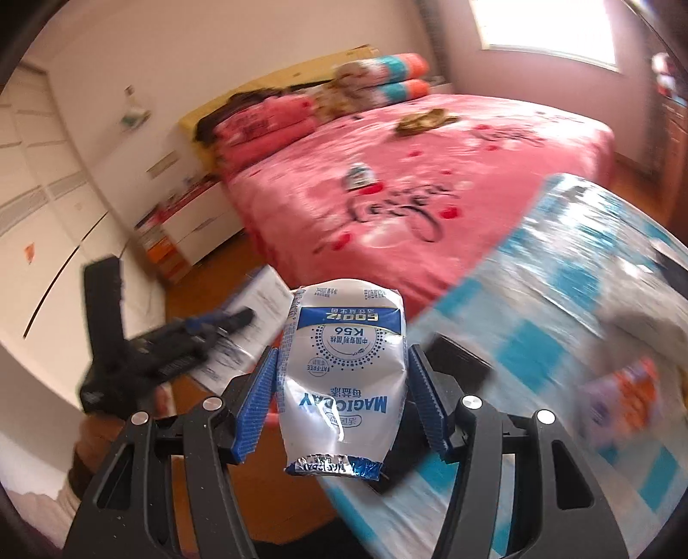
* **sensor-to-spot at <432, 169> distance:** 70 centimeters
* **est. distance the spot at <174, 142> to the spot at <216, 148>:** 47 centimeters
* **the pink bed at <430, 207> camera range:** 55 centimeters
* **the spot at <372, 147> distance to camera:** 99 centimeters
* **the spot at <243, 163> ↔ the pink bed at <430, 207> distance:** 132 centimeters
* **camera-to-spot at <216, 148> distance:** 145 centimeters
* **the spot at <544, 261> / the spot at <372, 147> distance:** 93 centimeters
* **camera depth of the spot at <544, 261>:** 24 centimeters
